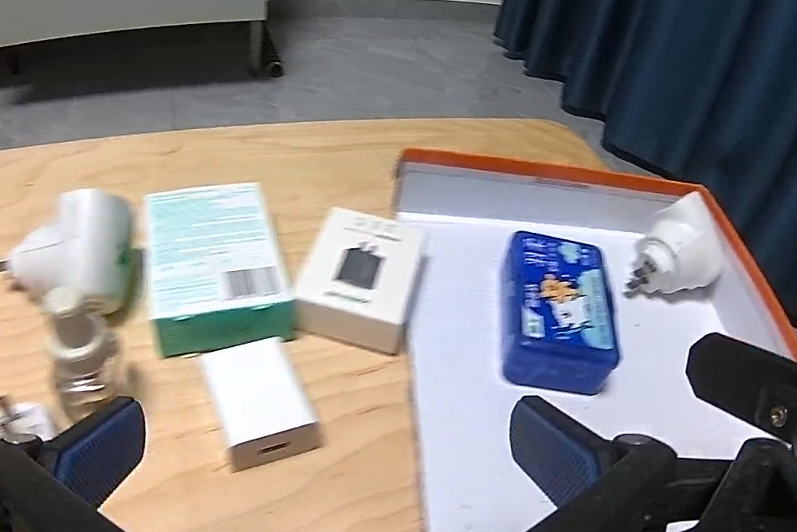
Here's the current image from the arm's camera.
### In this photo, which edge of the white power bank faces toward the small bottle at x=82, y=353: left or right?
Left.

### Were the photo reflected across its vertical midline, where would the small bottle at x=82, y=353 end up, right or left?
Right.

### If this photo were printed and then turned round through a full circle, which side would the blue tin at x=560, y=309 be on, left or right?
Right.

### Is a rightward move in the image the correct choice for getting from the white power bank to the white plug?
Yes.

